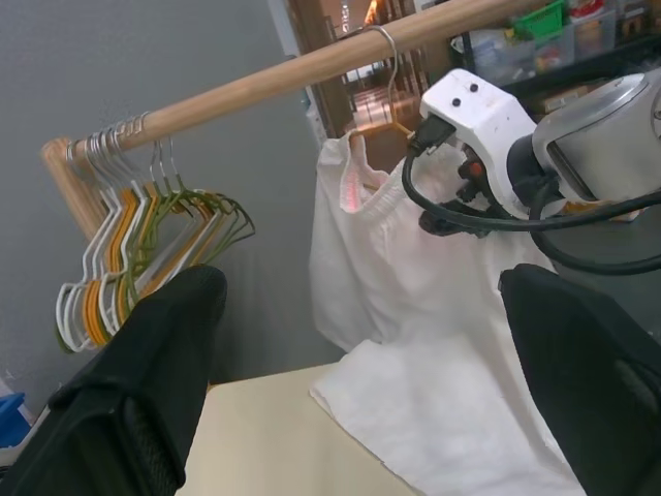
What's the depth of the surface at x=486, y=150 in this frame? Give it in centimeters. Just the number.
25.5
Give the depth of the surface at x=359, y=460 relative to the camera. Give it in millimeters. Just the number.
331
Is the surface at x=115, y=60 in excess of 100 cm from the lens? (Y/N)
N
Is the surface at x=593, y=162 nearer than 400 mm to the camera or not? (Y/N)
Y
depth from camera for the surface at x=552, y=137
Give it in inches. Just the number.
8.9
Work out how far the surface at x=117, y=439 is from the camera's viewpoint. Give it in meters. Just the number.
0.060
